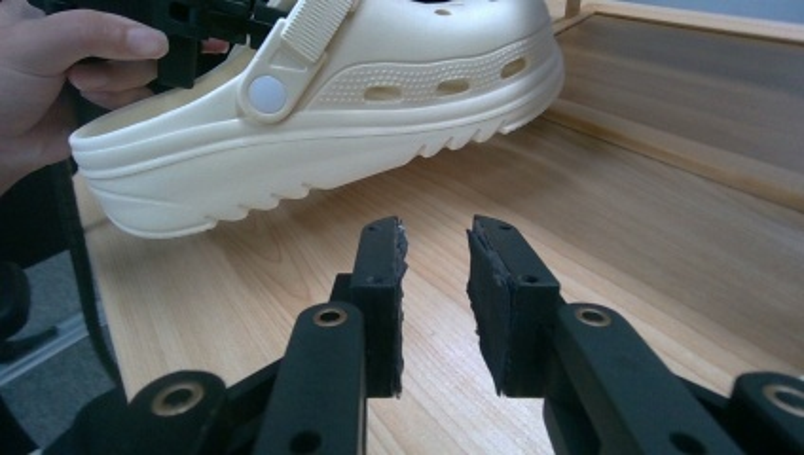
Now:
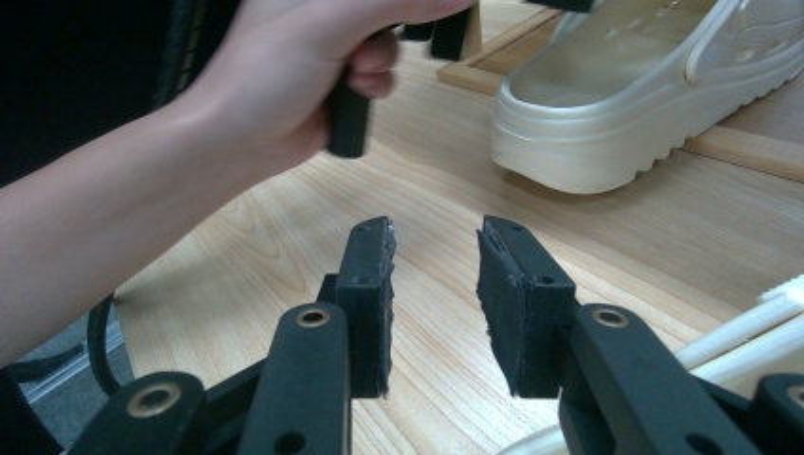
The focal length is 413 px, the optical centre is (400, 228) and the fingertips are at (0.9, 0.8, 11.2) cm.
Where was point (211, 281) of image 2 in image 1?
[209, 283]
